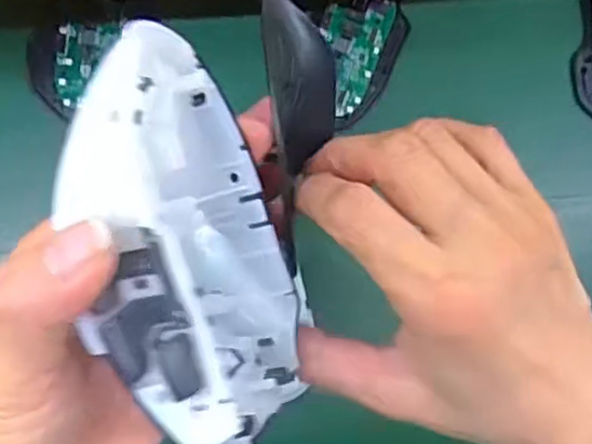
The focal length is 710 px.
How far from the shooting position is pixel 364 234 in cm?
21.7

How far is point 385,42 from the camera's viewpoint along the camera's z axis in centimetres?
49.1

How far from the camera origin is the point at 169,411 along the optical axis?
183mm

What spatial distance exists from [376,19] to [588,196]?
7.76 inches

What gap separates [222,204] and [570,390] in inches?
5.17

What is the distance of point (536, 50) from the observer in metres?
0.503

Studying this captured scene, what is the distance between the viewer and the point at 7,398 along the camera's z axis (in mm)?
186

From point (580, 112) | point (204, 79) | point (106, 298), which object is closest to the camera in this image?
point (106, 298)

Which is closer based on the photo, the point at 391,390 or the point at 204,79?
the point at 204,79

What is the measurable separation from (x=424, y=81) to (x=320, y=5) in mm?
89

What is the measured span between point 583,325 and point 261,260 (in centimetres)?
11.2

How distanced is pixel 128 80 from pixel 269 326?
0.088 metres

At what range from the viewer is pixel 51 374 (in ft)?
0.620

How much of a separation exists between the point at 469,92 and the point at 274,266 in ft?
1.056

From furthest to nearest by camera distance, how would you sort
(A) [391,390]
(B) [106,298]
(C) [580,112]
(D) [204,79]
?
(C) [580,112] → (A) [391,390] → (D) [204,79] → (B) [106,298]

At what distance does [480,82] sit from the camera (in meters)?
0.506

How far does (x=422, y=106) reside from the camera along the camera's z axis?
50.3cm

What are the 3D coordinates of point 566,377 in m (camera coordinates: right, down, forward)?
(0.091, 0.052, 0.232)

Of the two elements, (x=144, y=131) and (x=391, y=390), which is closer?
(x=144, y=131)

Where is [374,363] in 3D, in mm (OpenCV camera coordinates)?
(26, 48, 237)

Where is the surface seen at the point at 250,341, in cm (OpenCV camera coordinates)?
(-1.4, 3.8, 22.4)

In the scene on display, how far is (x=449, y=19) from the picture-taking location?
49.7 centimetres

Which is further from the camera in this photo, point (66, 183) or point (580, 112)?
point (580, 112)
